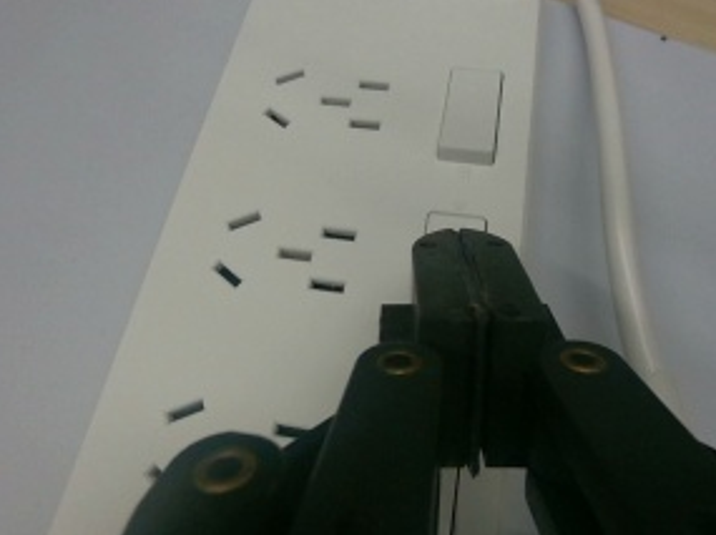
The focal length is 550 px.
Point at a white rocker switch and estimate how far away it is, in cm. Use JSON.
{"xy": [473, 89], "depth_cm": 14.0}
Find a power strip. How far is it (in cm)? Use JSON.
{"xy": [360, 151], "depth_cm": 13.4}
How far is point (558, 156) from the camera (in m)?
0.158
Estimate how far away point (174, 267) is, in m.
0.123
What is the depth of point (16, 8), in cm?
19.8
